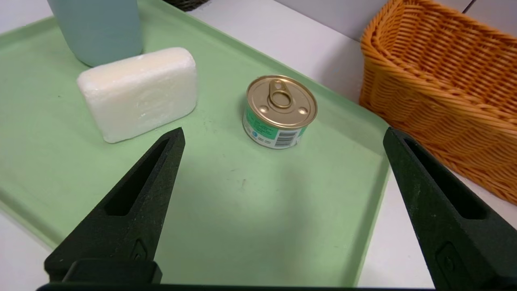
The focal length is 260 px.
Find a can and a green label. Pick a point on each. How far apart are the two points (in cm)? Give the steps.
Can: at (280, 110), depth ≈ 23.2 cm
Green label: at (264, 129), depth ≈ 22.8 cm
Offset in the image plane ≈ 2.3 cm
Depth offset = 23.2 - 22.8 = 0.4 cm
Straight-line distance = √(offset in the image plane² + depth offset²) = √(2.3² + 0.4²) = 2.3 cm
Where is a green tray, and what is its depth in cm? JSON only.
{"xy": [272, 213], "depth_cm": 20.8}
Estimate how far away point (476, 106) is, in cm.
20.5
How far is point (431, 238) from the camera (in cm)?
8.2
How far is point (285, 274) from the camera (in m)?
0.18
